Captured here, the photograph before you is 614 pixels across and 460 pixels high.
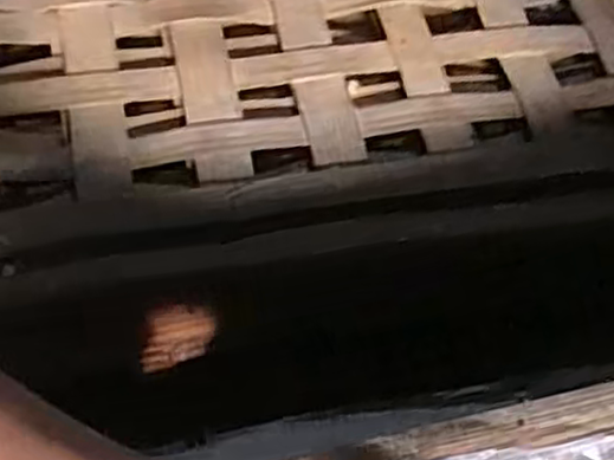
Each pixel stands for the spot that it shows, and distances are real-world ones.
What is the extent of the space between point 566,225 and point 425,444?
273mm

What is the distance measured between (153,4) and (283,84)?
0.112 meters

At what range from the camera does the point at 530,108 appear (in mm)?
564

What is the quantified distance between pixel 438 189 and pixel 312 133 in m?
0.084

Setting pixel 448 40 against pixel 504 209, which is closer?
pixel 504 209

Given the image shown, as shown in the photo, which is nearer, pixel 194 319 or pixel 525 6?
pixel 194 319

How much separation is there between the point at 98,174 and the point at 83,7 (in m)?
0.144

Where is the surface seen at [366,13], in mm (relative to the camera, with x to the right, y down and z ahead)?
(40, -144, 608)

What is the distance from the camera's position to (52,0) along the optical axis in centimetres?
60.1

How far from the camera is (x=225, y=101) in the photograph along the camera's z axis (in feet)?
1.808

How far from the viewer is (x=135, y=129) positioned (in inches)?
21.15

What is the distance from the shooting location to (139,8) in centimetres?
60.2

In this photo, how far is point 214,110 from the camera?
1.791 feet

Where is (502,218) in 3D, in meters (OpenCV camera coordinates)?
(0.116, -0.006, 0.522)

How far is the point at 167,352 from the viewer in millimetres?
509

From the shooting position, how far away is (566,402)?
324 millimetres

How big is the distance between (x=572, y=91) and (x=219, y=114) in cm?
23.1

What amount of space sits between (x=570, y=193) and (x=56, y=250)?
0.303 metres

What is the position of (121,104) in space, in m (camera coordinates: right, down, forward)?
(-0.114, -0.075, 0.550)

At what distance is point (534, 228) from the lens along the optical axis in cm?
53.4

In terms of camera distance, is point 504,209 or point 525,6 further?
point 525,6
